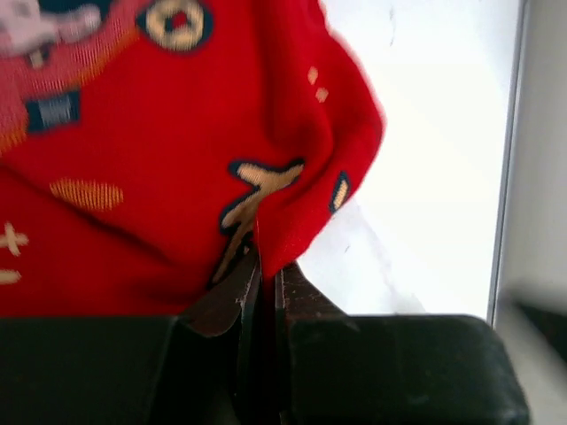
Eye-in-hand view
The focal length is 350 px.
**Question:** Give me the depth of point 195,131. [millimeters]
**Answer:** 159mm

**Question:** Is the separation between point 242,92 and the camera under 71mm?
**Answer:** No

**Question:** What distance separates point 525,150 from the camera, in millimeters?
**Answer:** 597mm

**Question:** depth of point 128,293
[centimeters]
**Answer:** 14.8cm

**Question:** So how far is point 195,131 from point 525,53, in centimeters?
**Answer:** 65.4cm

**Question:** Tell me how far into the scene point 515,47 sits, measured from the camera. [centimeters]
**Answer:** 55.1cm

